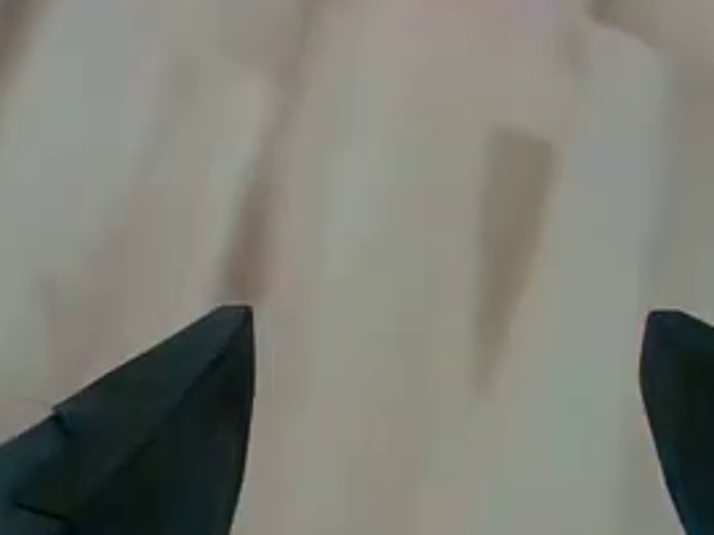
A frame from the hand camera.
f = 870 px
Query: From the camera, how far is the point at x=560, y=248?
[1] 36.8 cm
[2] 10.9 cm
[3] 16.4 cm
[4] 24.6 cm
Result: 1
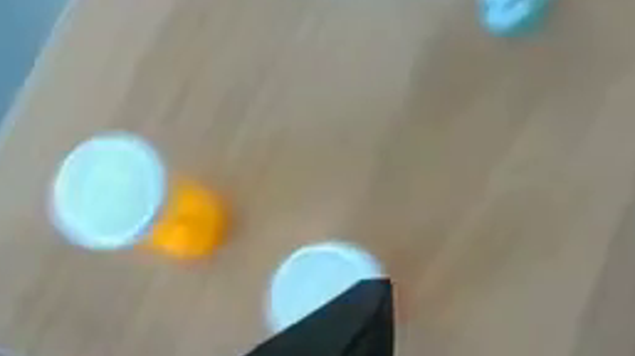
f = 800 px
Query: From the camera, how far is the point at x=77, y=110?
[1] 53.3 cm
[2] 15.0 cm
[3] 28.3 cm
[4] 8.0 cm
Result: 3
